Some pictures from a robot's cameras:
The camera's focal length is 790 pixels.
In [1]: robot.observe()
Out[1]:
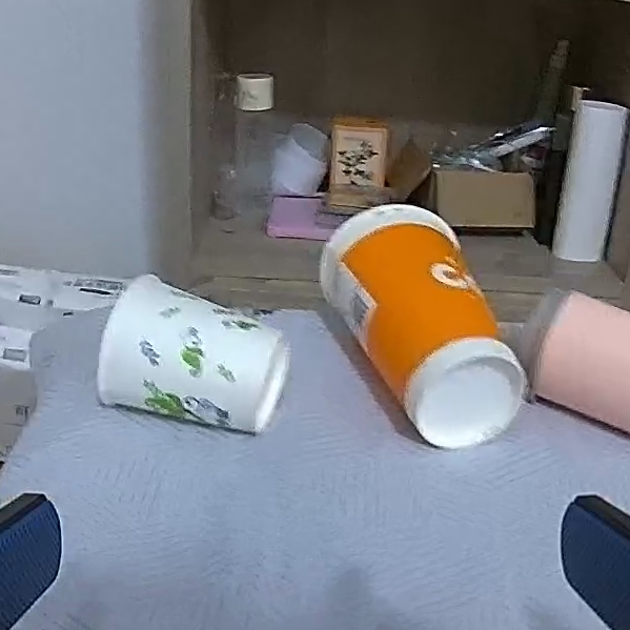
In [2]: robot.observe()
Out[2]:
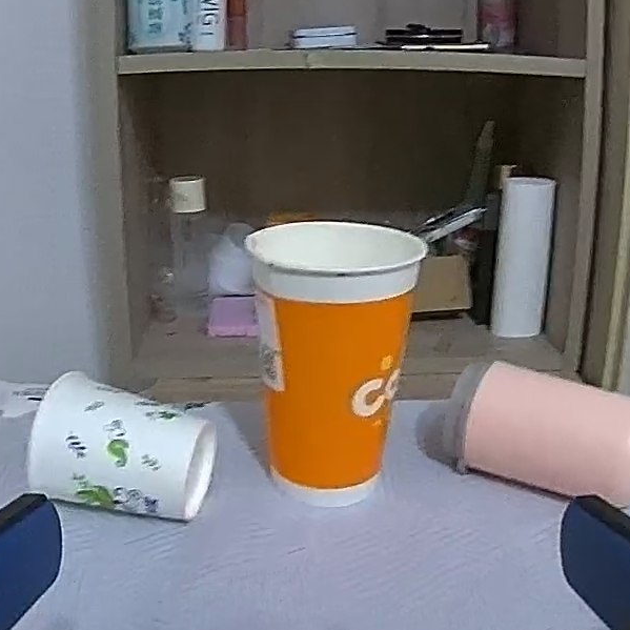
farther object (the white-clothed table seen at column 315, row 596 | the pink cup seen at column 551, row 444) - The pink cup.
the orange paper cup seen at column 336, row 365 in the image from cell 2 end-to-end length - 14.2 centimetres.
